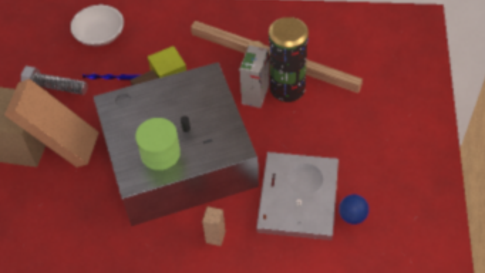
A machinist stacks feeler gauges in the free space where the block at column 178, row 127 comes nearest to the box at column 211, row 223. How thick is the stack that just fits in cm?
3.9
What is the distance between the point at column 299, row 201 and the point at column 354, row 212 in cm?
7.6
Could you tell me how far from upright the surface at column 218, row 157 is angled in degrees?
90
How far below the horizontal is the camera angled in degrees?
56
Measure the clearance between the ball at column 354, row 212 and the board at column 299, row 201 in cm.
0.6
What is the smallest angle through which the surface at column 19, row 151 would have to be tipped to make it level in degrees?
90
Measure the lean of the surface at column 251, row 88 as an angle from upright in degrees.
0
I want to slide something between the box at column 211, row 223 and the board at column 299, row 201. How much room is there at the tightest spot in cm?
4.2
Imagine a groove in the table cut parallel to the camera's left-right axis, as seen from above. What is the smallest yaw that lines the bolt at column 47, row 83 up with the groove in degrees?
15
